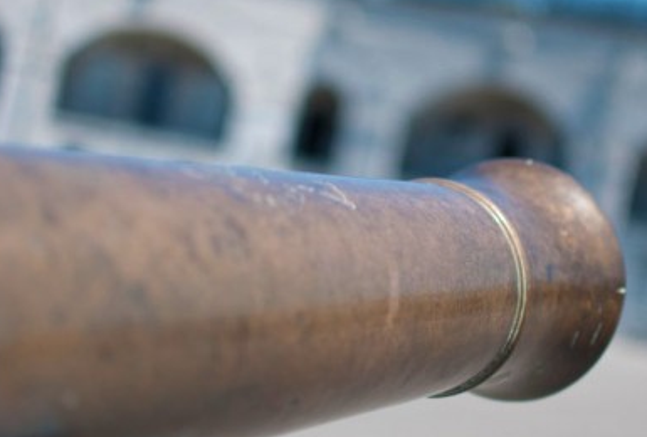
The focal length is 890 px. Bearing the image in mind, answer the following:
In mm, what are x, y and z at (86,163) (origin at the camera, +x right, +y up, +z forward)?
(-297, 69, 1130)

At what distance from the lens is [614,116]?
65.5 ft

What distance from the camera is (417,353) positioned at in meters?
1.57

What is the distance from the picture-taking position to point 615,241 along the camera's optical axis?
223cm

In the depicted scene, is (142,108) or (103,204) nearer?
(103,204)

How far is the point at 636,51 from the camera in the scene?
20.0m

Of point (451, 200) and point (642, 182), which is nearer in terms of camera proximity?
point (451, 200)

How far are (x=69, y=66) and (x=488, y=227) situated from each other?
988 inches

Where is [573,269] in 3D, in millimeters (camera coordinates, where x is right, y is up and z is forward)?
(580, -119, 2034)

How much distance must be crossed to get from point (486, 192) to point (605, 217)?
0.40m

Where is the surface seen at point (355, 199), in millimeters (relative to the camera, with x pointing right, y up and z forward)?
(54, 33, 1499)

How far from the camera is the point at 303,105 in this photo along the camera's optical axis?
24060 millimetres

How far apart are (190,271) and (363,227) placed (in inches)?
16.1

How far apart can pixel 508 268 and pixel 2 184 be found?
1.13 metres

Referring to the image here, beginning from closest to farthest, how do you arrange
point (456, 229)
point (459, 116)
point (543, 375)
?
point (456, 229)
point (543, 375)
point (459, 116)

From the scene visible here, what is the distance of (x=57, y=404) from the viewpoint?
0.97 metres

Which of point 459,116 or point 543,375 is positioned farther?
point 459,116

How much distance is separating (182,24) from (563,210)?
21.5 metres

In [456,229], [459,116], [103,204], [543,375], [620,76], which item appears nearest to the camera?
[103,204]

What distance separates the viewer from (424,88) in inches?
849

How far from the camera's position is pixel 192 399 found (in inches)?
44.7

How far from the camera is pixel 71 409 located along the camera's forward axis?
98cm

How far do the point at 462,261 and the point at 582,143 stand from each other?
64.2ft
